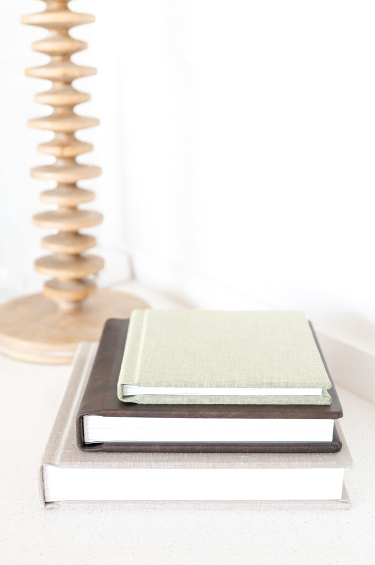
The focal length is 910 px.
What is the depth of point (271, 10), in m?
1.13
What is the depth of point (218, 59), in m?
1.22
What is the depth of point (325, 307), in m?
1.16
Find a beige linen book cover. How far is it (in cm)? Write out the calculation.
Pixel: (101, 460)
Edge pixels: (49, 436), (346, 492)
Size in pixels = sqrt((346 - 49)**2 + (492 - 436)**2) = 302 px
Real size ~ 29.3 cm
Distance from the camera = focal length * real size / size in pixels = 910 * 29.3 / 302 = 88.3 cm
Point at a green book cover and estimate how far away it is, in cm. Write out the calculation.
Pixel: (223, 357)
Edge pixels: (124, 353), (321, 362)
Size in pixels = sqrt((321 - 124)**2 + (362 - 353)**2) = 197 px
Real size ~ 20.1 cm
Distance from the camera = focal length * real size / size in pixels = 910 * 20.1 / 197 = 92.8 cm
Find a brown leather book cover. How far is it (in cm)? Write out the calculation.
Pixel: (114, 407)
Edge pixels: (85, 389), (338, 437)
Size in pixels = sqrt((338 - 85)**2 + (437 - 389)**2) = 258 px
Real size ~ 25.0 cm
Distance from the camera = focal length * real size / size in pixels = 910 * 25.0 / 258 = 88.2 cm
